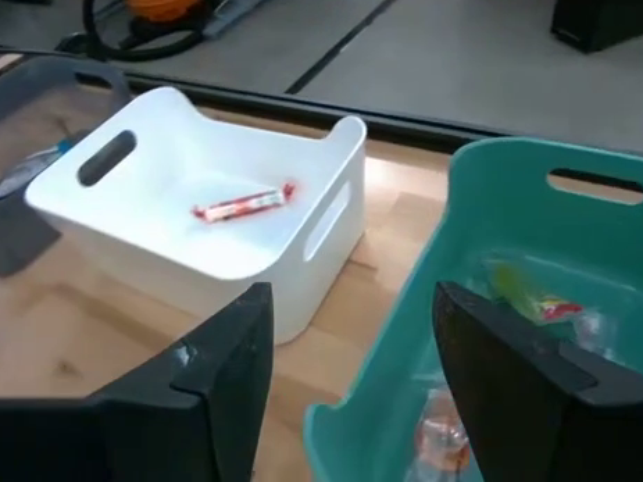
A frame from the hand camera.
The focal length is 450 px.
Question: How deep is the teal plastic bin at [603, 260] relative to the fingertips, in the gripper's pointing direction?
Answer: Approx. 5.5in.

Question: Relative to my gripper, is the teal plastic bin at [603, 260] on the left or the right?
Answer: Right.

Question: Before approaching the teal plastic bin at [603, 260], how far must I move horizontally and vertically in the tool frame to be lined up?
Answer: Right: 5.9in and down: 2.0in.

